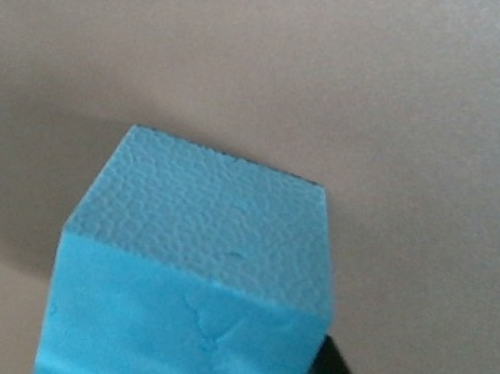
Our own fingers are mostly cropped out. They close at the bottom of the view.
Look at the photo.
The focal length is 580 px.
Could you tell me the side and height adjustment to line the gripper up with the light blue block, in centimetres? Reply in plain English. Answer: Shift it 1.3cm to the right and 3.1cm up.
